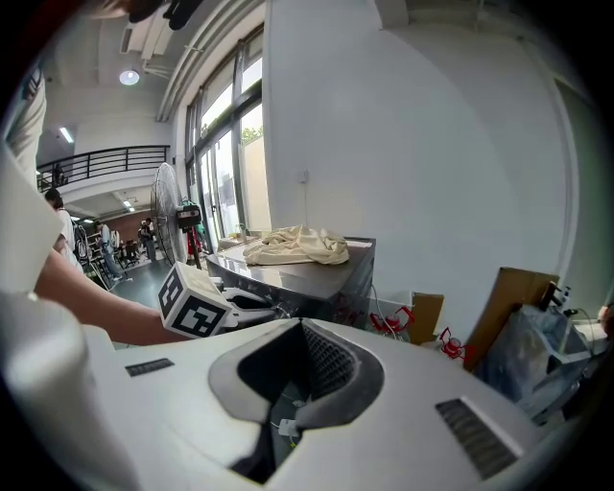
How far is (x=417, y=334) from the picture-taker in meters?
0.78

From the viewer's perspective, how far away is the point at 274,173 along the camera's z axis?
1.14 metres

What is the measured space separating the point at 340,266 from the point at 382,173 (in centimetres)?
69.3

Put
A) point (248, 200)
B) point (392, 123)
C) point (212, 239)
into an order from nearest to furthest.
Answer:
point (392, 123)
point (248, 200)
point (212, 239)

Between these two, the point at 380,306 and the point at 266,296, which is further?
the point at 380,306

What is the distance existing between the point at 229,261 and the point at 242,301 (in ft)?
0.84

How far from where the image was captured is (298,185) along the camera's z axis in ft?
3.48

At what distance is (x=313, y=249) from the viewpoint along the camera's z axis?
424mm

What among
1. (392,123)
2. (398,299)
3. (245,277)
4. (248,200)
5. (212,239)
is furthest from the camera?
(212,239)

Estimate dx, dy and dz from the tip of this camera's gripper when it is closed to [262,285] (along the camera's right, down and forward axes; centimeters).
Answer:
(-9.2, 3.7, 21.4)

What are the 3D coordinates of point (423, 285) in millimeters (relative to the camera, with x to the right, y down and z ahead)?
(752, 250, 761)

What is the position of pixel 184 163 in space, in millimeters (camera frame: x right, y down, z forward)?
(-2920, -2004, 2627)

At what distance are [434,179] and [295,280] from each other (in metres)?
0.88

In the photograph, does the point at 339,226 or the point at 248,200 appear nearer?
the point at 339,226

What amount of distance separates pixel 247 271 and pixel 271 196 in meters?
0.98

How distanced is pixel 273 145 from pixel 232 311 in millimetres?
1286

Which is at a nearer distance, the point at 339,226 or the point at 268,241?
the point at 268,241

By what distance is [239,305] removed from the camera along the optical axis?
0.27m

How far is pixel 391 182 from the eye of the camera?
0.72m

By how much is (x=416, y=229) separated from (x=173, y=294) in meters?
1.00

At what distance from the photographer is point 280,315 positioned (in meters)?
0.28

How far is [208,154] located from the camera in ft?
6.76

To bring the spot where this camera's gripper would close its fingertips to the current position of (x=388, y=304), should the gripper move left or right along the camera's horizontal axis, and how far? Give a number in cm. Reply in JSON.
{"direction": "right", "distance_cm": 46.1}

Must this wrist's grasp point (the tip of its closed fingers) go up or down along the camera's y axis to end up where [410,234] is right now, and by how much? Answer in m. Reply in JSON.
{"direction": "up", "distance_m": 0.122}

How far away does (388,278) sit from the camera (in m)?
0.89

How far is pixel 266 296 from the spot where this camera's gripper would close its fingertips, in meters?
0.24

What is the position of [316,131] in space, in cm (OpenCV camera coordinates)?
(7.4, -79.6, 85.7)
